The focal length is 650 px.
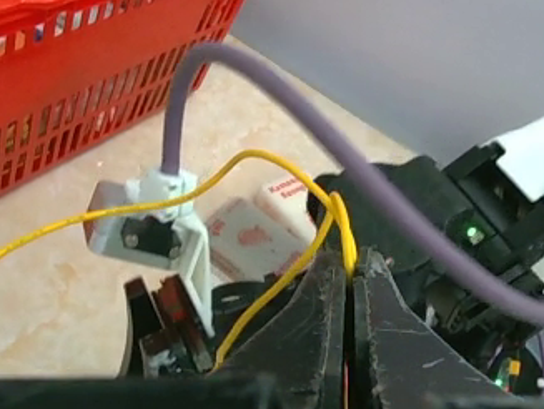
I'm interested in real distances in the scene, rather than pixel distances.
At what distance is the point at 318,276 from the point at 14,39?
0.399 meters

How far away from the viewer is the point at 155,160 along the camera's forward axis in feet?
2.304

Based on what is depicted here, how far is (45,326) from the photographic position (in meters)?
0.549

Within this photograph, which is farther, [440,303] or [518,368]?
[518,368]

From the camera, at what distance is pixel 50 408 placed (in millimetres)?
35

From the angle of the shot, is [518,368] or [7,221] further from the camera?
[518,368]

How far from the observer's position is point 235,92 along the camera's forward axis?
32.13 inches

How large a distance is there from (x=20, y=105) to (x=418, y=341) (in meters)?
0.490

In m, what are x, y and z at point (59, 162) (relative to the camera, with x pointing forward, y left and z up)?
(0.645, 0.201, 0.041)

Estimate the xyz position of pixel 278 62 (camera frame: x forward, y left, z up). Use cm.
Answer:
(95.6, -1.1, 20.9)

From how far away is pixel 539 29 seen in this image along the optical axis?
2.435 feet

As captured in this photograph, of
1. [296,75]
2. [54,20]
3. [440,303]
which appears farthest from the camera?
[296,75]

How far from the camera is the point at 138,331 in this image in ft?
1.120

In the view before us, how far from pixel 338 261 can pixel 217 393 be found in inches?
4.05

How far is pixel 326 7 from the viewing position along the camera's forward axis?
86.8cm

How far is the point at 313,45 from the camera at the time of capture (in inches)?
35.94

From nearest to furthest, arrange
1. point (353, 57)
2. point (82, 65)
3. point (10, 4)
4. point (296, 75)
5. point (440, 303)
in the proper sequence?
point (440, 303) → point (10, 4) → point (82, 65) → point (353, 57) → point (296, 75)

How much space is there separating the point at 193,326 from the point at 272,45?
707 millimetres

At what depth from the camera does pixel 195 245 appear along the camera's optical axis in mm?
300

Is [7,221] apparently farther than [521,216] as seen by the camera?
Yes

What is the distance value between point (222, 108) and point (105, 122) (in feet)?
0.563

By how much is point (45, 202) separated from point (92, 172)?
0.193 feet

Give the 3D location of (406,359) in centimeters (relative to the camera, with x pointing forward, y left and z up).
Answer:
(8.4, -1.8, -2.0)
